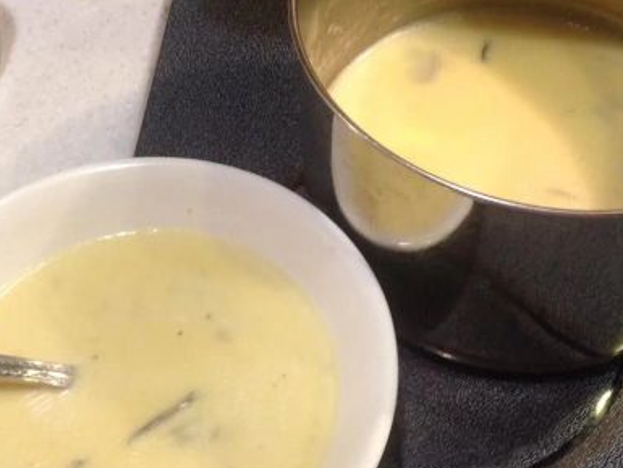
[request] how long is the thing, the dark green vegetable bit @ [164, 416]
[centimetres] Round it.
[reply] 3 cm
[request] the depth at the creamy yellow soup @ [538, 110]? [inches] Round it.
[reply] 27 in
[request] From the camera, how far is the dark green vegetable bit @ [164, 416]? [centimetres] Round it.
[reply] 59 cm
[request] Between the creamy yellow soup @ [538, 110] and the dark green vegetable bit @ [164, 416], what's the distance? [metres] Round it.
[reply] 0.22 m
